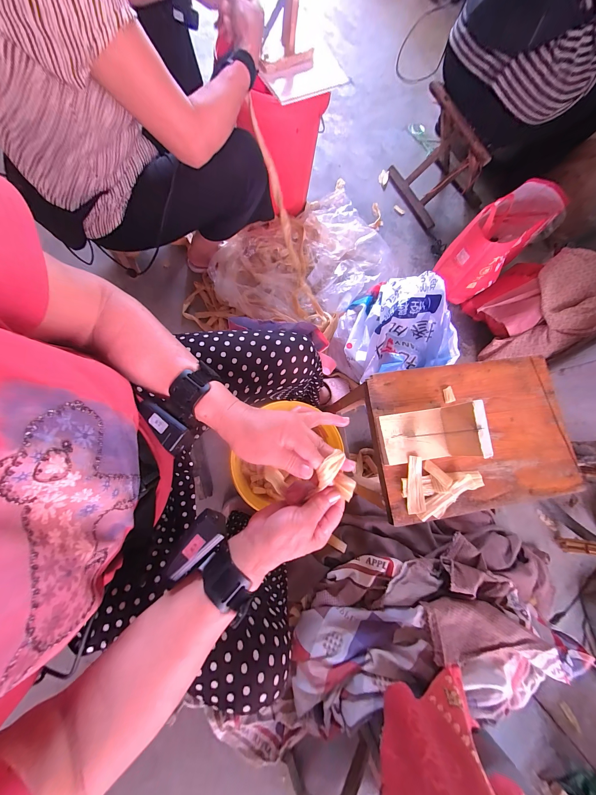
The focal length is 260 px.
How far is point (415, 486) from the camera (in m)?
0.39
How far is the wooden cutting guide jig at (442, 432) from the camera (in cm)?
37.4
